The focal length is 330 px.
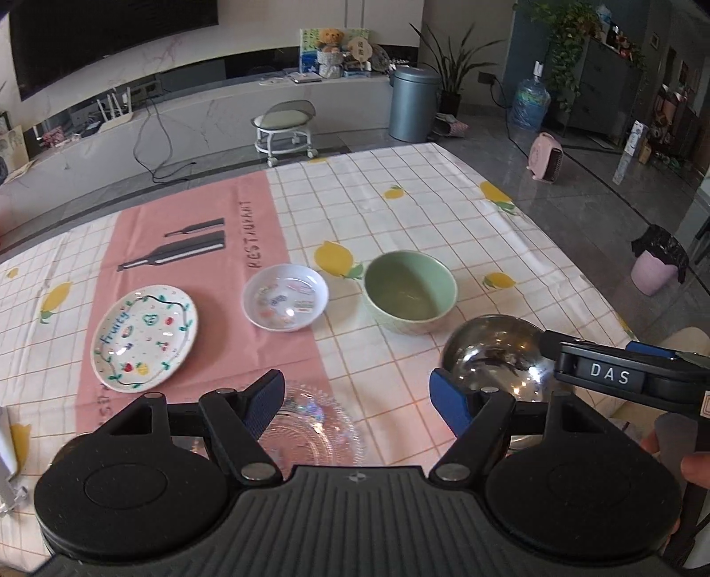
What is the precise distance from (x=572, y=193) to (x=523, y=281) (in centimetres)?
153.3

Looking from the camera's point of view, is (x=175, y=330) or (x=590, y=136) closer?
(x=175, y=330)

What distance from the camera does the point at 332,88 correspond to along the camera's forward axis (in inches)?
58.87

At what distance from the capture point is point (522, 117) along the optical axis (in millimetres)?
2051

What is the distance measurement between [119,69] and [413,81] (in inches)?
62.91

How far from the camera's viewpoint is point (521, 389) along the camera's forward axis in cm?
27.1

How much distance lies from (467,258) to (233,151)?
5.044 feet

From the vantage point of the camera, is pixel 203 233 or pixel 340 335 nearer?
pixel 340 335

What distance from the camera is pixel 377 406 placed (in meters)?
0.304

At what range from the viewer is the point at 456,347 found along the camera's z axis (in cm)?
27.7

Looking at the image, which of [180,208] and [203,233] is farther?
[180,208]

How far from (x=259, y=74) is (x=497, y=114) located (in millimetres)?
1798

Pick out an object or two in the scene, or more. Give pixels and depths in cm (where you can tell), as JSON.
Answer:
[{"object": "pink panel", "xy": [186, 248], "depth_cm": 43.4}, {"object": "stool", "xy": [284, 129], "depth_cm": 134.9}, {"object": "green bowl", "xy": [410, 297], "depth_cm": 38.0}, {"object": "clear glass plate", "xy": [310, 428]}, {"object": "small white sticker dish", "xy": [286, 297], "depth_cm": 38.1}, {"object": "steel bowl", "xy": [493, 355], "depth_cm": 28.3}]

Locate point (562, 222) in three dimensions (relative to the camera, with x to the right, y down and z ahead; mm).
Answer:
(943, -340, 1277)

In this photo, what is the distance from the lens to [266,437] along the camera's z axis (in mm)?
274

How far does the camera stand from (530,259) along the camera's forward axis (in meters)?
0.452

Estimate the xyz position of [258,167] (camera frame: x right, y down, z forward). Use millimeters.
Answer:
(-455, -602, 1421)

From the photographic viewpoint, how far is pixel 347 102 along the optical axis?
5.186ft
